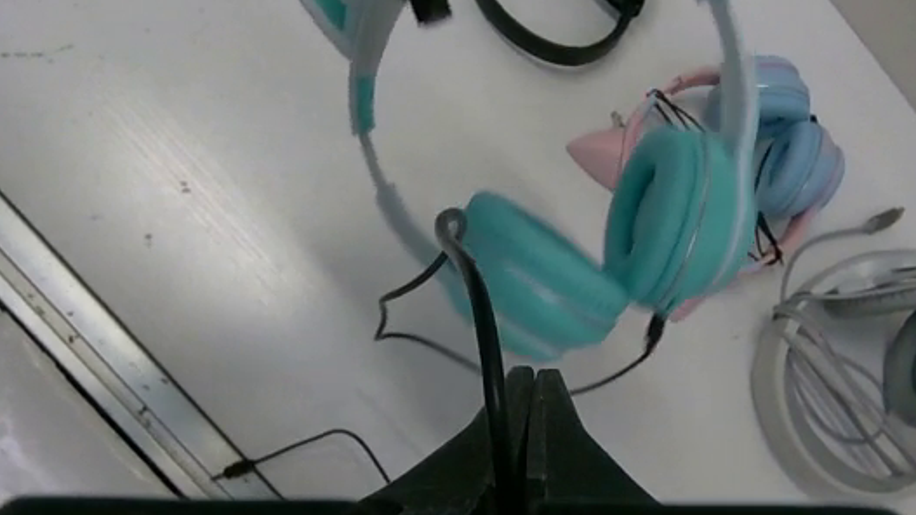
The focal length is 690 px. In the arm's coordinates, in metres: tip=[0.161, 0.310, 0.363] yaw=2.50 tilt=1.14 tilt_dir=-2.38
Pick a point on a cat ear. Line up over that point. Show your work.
Cat ear: at (598, 152)
Where the gripper would land: (386, 434)
Offset right in the image ≈ 0.154 m
Offset up in the image ≈ 0.227 m
Image right, in the arm's axes = (cos(yaw), sin(yaw)) = (cos(2.50), sin(2.50)) = (-0.801, 0.598)
Image up, in the arm's axes = (-sin(yaw), cos(yaw)) = (-0.598, -0.801)
Move = offset right * image right + offset up * image up = 0.154 * (-0.801, 0.598) + 0.227 * (-0.598, -0.801) = (-0.259, -0.090) m
Target = tip + move = (0.161, 0.310) + (-0.259, -0.090) = (-0.098, 0.220) m
Distance to move = sqrt((-0.259)^2 + (-0.090)^2) = 0.274 m
Lined up to begin with (within 0.02 m)? 0.274 >= 0.02, so no
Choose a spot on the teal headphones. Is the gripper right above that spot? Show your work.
Teal headphones: at (678, 234)
Where the gripper would land: (386, 434)
Offset right in the image ≈ 0.096 m
Offset up in the image ≈ 0.078 m
Image right, in the arm's axes = (cos(yaw), sin(yaw)) = (cos(2.50), sin(2.50)) = (-0.801, 0.598)
Image up, in the arm's axes = (-sin(yaw), cos(yaw)) = (-0.598, -0.801)
Move = offset right * image right + offset up * image up = 0.096 * (-0.801, 0.598) + 0.078 * (-0.598, -0.801) = (-0.124, -0.005) m
Target = tip + move = (0.161, 0.310) + (-0.124, -0.005) = (0.037, 0.305) m
Distance to move = sqrt((-0.124)^2 + (-0.005)^2) = 0.124 m
Lined up (within 0.02 m)? 0.124 >= 0.02, so no
